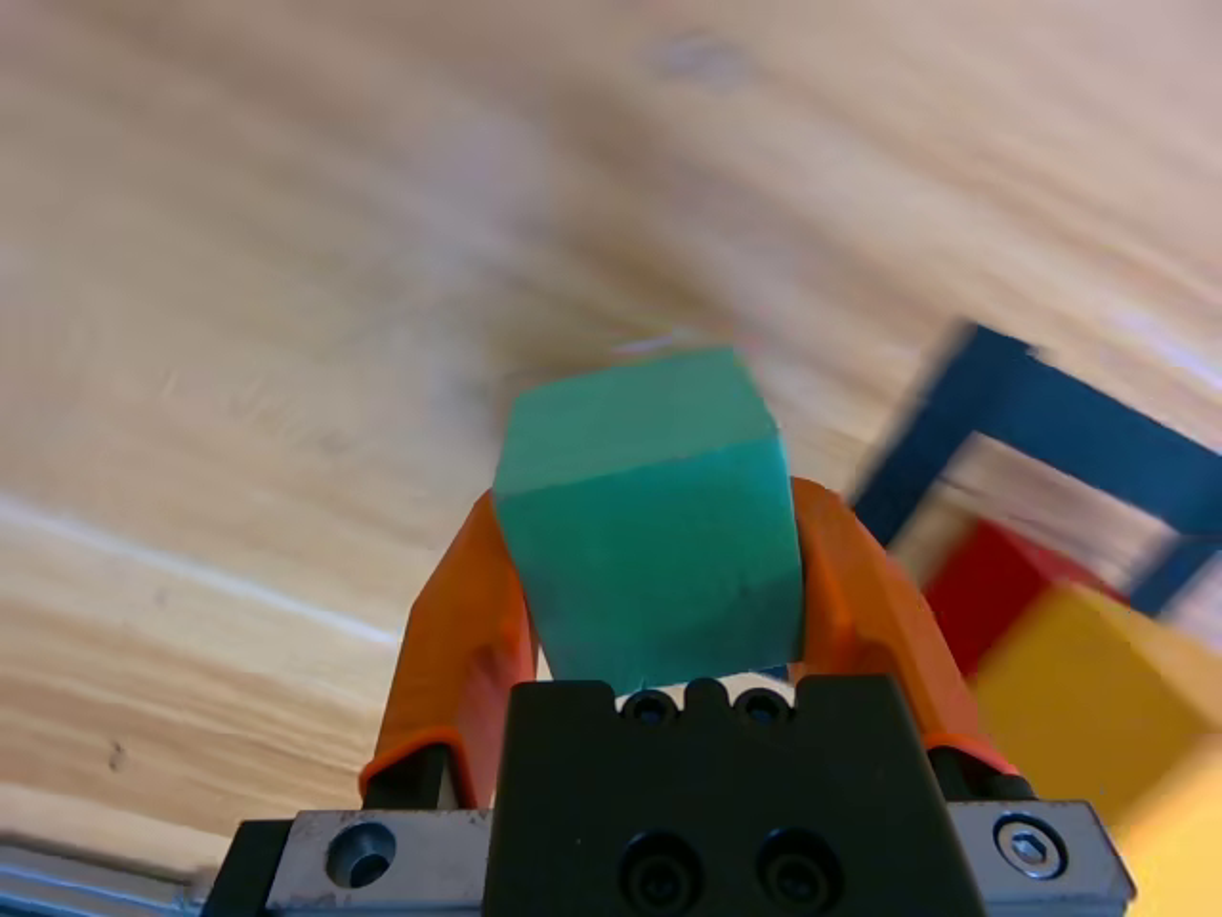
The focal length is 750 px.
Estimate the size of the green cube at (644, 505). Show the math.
Real span: about 5.5 cm
Endpoints: (617, 367), (679, 680)
Span in pixels = sqrt((679 - 617)^2 + (680 - 367)^2) = 319 px
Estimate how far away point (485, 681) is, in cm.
9.9
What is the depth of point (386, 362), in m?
0.16
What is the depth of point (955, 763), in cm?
8.4
